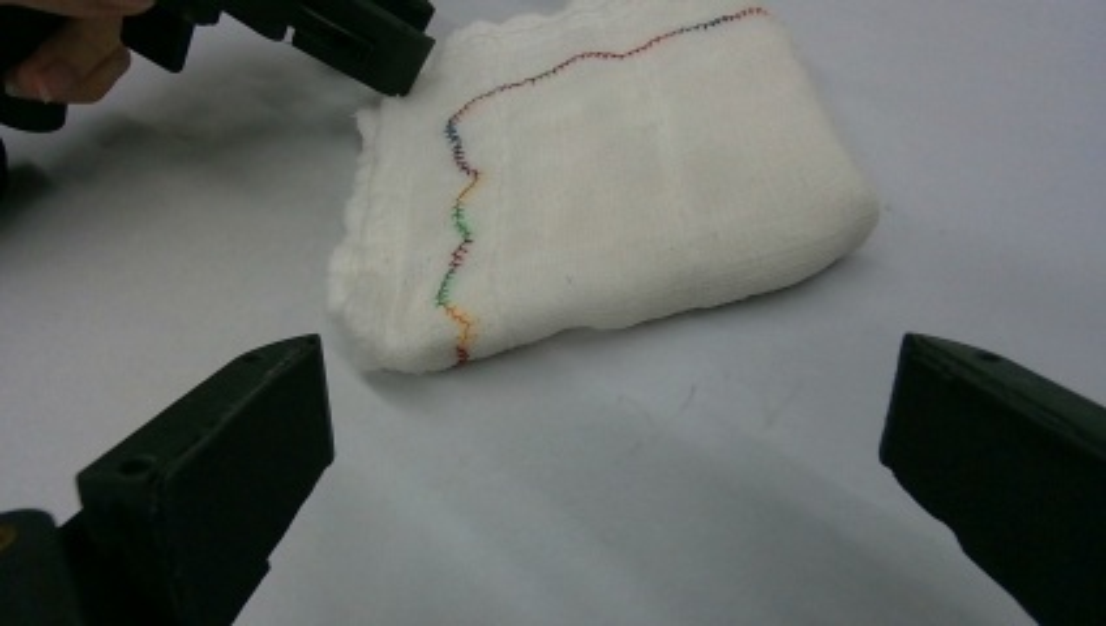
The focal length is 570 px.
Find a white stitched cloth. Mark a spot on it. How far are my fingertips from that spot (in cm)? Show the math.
Where the fingertips would meet: pixel (596, 345), depth ≈ 11.2 cm
White stitched cloth: pixel (611, 183), depth ≈ 15.6 cm
Ahead = object depth - fingertip depth = 15.6 - 11.2 = 4.4 cm
Right of the fingertips ≈ 0.8 cm
Down from the fingertips ≈ -4.2 cm
Distance = sqrt(ahead^2 + right^2 + down^2) = sqrt(4.4^2 + 0.8^2 + (-4.2)^2) = 6.1 cm
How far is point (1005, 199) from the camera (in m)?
0.154
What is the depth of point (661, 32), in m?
0.188
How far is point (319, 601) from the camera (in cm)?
12.4
